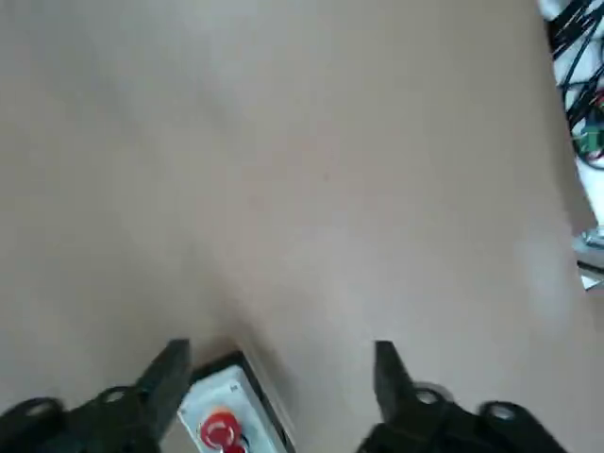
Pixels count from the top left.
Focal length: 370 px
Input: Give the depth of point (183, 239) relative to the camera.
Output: The camera is 40.5 cm from point (183, 239).
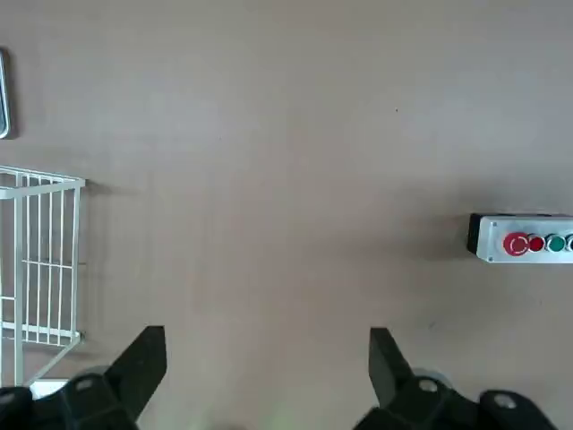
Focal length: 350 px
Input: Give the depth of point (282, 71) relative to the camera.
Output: The camera is 56.3 cm from point (282, 71).
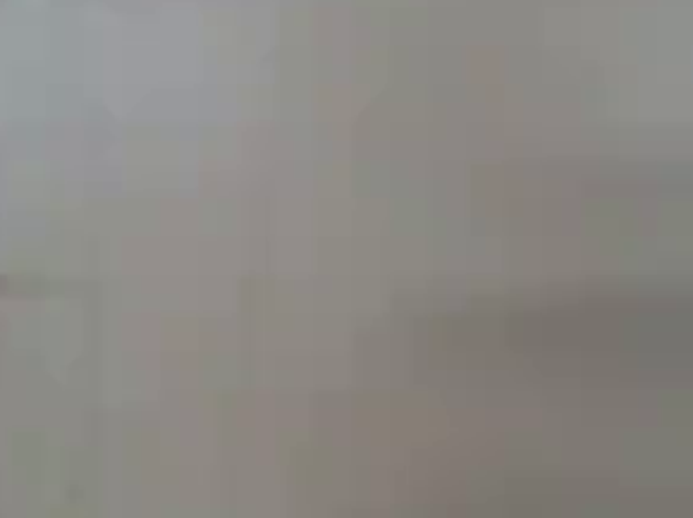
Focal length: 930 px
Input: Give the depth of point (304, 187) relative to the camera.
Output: The camera is 59.0 cm from point (304, 187).
